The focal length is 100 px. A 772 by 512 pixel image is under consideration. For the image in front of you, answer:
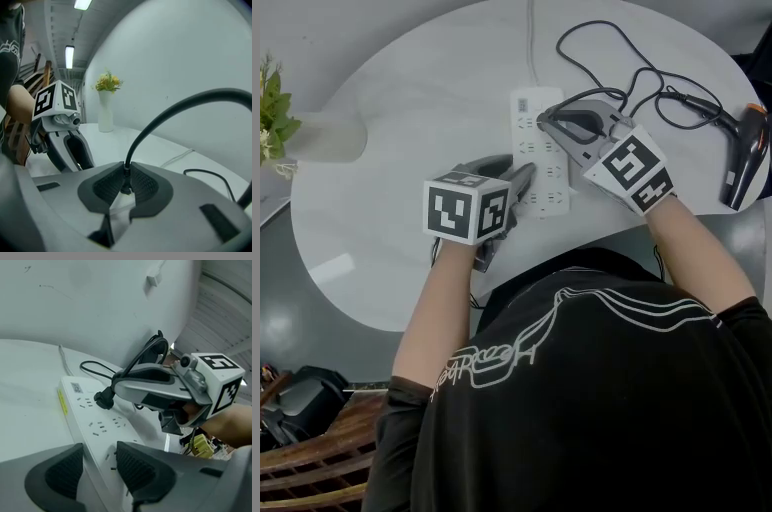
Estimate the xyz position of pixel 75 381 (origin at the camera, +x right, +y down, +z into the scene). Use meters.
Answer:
(-0.084, -0.009, 0.155)

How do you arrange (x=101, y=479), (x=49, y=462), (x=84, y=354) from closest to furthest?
(x=49, y=462) → (x=101, y=479) → (x=84, y=354)

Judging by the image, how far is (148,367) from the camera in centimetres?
16.8

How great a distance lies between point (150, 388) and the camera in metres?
0.125

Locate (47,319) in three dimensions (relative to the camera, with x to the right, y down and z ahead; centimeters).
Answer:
(-24.8, -23.8, 23.7)

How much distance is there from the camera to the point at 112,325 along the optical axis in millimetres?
509

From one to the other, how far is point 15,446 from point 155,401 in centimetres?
17.7

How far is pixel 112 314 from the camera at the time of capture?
46.0 centimetres

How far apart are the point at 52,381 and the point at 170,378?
0.211 metres

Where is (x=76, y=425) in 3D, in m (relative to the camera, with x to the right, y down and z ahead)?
(-0.059, 0.048, 0.106)

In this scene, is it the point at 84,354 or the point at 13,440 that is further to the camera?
the point at 84,354

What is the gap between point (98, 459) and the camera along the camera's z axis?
87 millimetres

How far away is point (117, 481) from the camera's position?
0.092 meters

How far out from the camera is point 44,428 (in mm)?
92

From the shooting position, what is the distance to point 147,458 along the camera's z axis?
0.231 ft

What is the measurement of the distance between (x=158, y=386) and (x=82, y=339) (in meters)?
0.431

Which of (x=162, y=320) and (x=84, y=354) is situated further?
(x=162, y=320)

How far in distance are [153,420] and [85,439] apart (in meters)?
0.255

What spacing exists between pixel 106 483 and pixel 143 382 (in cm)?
13.4

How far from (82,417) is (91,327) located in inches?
17.55

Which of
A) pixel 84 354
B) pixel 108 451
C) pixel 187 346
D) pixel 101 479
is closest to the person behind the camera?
pixel 101 479

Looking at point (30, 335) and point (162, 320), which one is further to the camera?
point (162, 320)

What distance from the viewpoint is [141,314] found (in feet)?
2.121
